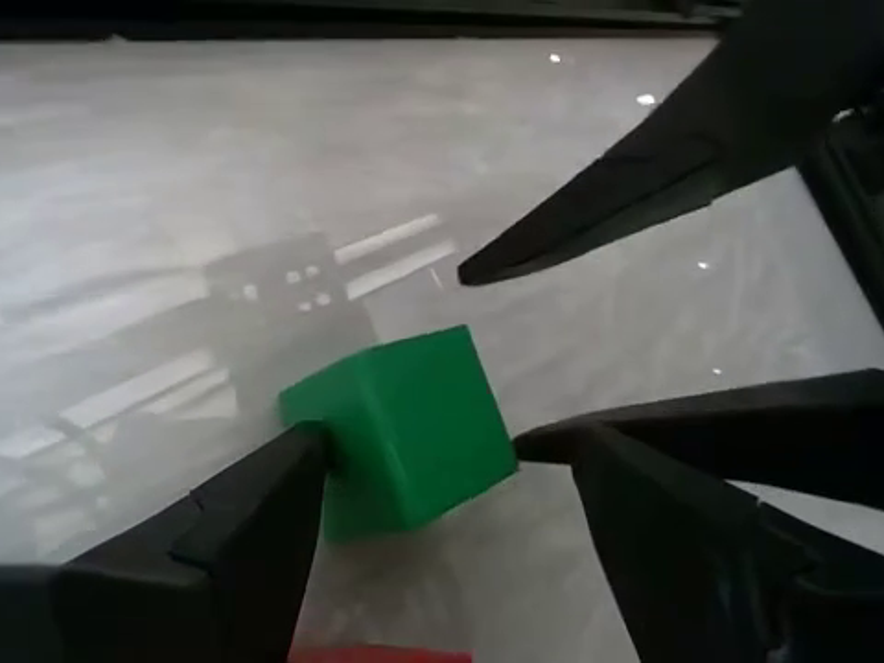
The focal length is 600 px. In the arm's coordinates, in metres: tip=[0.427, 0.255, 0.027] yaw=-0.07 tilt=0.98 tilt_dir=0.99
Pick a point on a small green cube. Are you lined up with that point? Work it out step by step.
Small green cube: at (400, 428)
Where the gripper would land if it went straight down: (443, 441)
Error right in the picture ≈ -0.015 m
Error up in the picture ≈ -0.001 m
Picture right, in the arm's axes = (cos(yaw), sin(yaw)) = (cos(-0.07), sin(-0.07)) = (0.998, -0.070)
Picture up, in the arm's axes = (-sin(yaw), cos(yaw)) = (0.070, 0.998)
Move = error right × picture right + error up × picture up = -0.015 × (0.998, -0.070) + (-0.001) × (0.070, 0.998) = (-0.015, 0.000) m
Goal = tip + move = (0.427, 0.255) + (-0.015, 0.000) = (0.412, 0.255) m
Length of the move = √((-0.015)² + 0.000²) = 0.015 m
Lined up (within 0.02 m)? 0.015 < 0.02, so yes
